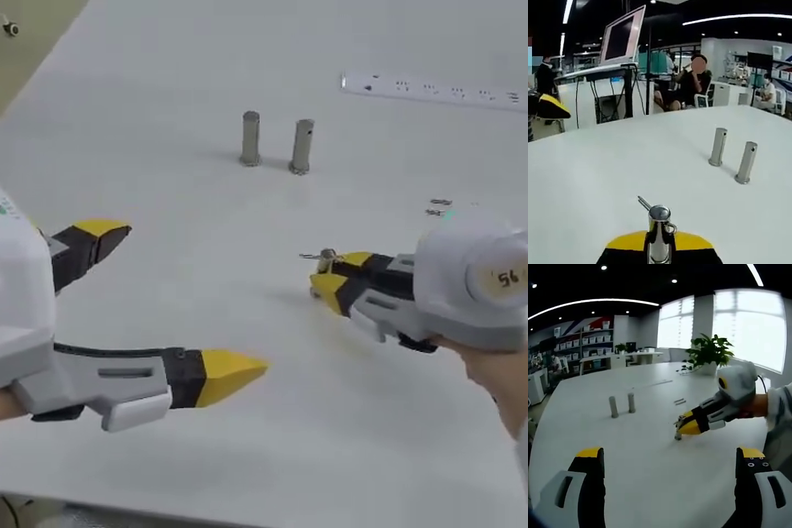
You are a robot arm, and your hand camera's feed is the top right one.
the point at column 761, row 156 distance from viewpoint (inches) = 12.8
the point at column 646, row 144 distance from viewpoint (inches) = 14.1
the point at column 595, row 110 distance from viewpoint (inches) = 72.6
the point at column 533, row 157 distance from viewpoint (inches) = 11.4
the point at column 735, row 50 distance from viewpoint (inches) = 197.1
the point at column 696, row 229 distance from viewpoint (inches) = 6.3
